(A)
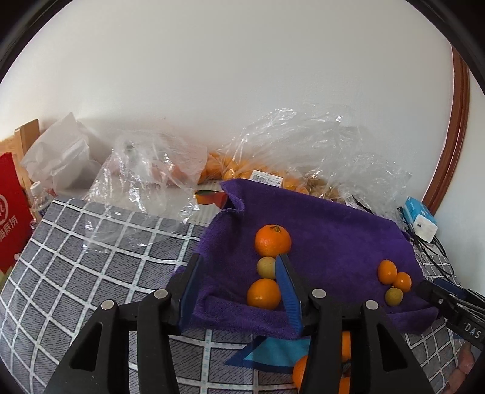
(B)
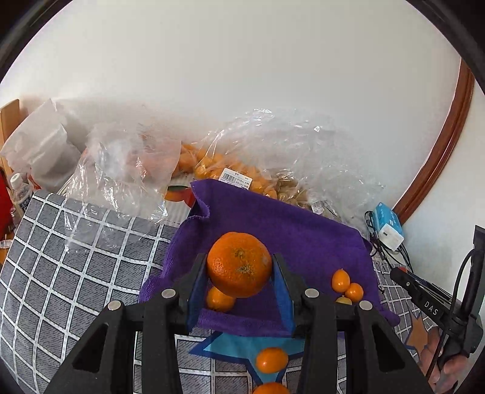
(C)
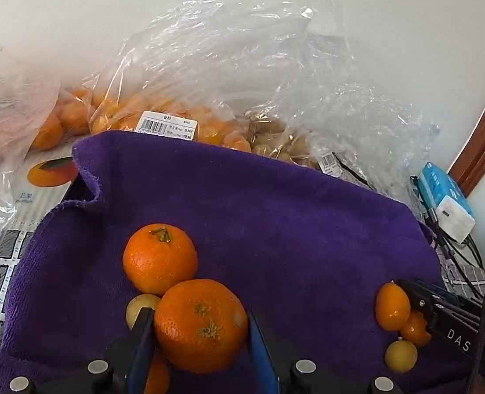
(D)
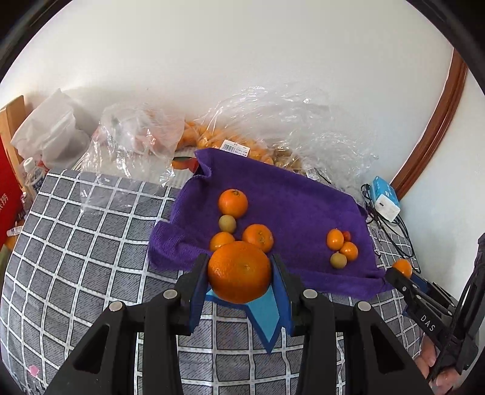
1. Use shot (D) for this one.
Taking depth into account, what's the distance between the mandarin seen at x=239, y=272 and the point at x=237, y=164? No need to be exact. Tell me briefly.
Looks like 0.26 m.
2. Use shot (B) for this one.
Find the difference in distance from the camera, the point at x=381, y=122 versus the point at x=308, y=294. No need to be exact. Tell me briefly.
Around 0.27 m deeper.
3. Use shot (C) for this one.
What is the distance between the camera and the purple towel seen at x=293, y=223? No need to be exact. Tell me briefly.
0.23 m, roughly.
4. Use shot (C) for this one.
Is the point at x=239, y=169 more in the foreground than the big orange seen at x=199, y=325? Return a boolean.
false
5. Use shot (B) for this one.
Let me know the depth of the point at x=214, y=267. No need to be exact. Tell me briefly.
Maybe 0.10 m.
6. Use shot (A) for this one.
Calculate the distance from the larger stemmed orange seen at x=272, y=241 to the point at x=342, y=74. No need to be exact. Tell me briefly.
~0.40 m
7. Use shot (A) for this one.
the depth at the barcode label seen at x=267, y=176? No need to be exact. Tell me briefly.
About 0.33 m from the camera.
